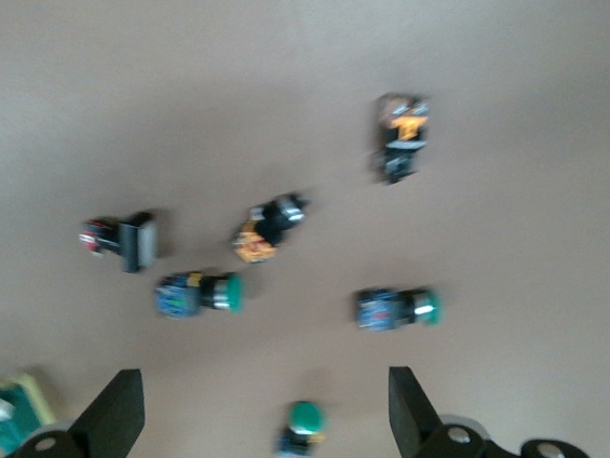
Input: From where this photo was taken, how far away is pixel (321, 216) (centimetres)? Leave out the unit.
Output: 40.6
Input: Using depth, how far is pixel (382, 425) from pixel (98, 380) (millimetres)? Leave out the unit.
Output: 336
